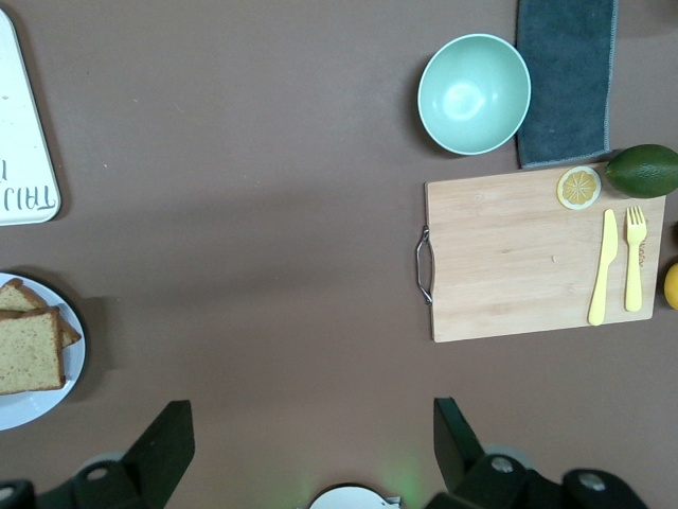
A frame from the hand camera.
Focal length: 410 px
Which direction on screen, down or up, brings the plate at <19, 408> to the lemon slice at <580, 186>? up
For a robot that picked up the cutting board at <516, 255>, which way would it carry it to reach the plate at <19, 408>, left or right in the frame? left
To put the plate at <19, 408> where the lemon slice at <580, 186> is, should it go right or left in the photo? right
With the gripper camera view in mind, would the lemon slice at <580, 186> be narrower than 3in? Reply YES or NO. YES
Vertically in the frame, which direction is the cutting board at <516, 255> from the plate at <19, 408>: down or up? up
